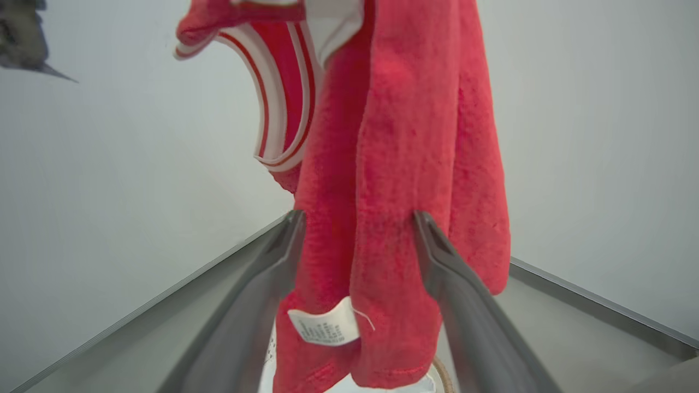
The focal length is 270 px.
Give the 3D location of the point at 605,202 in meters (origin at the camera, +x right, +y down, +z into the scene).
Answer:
(0.453, 0.013, 0.458)

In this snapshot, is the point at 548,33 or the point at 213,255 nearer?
the point at 548,33

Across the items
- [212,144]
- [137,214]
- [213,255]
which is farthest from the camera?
[213,255]

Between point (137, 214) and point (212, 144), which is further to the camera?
point (212, 144)

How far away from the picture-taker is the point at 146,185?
1.423 ft

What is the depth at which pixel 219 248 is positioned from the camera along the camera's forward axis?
603mm

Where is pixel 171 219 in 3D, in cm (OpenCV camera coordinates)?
(-32.9, 4.5, 49.1)

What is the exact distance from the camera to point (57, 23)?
0.293 meters

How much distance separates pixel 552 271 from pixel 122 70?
85.4cm

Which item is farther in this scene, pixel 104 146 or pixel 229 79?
pixel 229 79

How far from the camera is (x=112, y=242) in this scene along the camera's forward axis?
424mm

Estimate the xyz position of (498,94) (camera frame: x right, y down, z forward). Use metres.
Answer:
(0.274, -0.186, 0.485)

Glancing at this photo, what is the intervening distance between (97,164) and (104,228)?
0.107 m

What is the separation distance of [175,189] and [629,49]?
74.4 cm

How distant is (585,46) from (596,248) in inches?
14.43

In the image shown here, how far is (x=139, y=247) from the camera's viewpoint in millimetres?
463

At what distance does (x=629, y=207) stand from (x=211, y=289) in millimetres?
856

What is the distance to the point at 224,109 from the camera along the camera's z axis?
49.0cm

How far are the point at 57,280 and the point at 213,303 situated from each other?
28.1 cm

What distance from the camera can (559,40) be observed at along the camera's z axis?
397 mm

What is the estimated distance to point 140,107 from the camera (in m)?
0.387

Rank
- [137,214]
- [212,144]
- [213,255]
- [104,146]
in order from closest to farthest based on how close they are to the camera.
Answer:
[104,146]
[137,214]
[212,144]
[213,255]

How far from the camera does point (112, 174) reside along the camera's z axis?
1.280 ft
